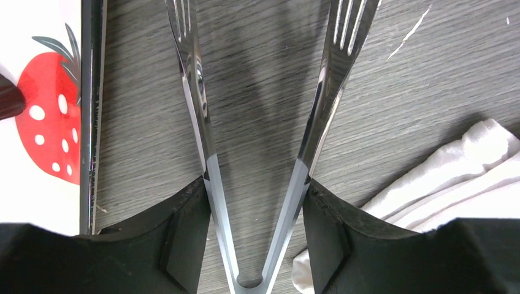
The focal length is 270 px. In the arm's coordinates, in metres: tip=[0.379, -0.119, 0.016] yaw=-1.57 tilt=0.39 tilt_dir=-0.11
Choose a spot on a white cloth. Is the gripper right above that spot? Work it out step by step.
White cloth: pixel (463, 185)
Where the gripper would land: (255, 178)
Gap right in the image ≈ 0.113 m
Gap up in the image ≈ 0.001 m
Image right, in the arm's axes = (cos(yaw), sin(yaw)) = (cos(-1.57), sin(-1.57)) = (0.001, -1.000)
Image up, in the arm's axes = (-sin(yaw), cos(yaw)) = (1.000, 0.001)
Move = gap right × image right + gap up × image up = 0.113 × (0.001, -1.000) + 0.001 × (1.000, 0.001) = (0.001, -0.113) m
New position = tip + move = (0.379, -0.119) + (0.001, -0.113) = (0.380, -0.232) m
Distance to move = √(0.001² + (-0.113)²) = 0.113 m
Lined up (within 0.02 m)? 0.113 ≥ 0.02, so no
